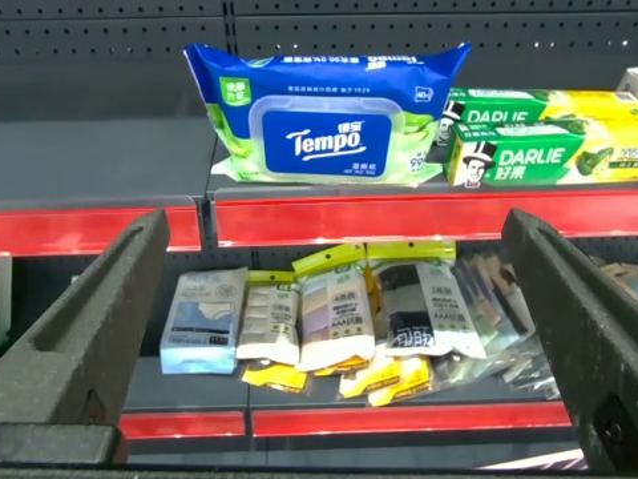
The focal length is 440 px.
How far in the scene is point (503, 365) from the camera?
2.425 ft

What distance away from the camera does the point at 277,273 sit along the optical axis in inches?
31.77

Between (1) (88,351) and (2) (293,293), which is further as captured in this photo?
(2) (293,293)

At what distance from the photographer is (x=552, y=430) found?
79.9 cm

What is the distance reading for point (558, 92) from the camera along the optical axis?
0.413 m

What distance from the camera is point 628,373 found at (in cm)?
7.9

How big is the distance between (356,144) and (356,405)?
487 millimetres

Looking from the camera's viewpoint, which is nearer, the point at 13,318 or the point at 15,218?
the point at 15,218

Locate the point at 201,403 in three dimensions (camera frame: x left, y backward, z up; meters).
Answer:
(0.183, -0.667, -0.254)

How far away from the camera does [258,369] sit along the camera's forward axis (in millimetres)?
699

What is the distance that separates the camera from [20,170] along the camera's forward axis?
0.386 meters

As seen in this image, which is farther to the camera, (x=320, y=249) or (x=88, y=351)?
(x=320, y=249)

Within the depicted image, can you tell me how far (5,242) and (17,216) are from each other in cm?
2.9

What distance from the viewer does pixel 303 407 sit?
2.231 ft

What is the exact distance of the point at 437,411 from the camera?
0.720 metres

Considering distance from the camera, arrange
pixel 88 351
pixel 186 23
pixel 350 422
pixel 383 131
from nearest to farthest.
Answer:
pixel 88 351
pixel 383 131
pixel 186 23
pixel 350 422

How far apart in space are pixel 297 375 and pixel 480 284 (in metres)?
0.379

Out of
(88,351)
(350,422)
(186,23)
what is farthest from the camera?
(350,422)

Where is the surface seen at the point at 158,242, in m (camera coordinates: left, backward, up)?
(0.045, -0.120, -0.001)

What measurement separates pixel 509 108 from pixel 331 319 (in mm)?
422

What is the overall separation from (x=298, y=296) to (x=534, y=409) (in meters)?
0.445

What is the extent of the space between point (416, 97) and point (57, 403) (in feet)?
0.970

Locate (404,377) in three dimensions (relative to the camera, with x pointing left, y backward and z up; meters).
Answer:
(-0.129, -0.670, -0.210)
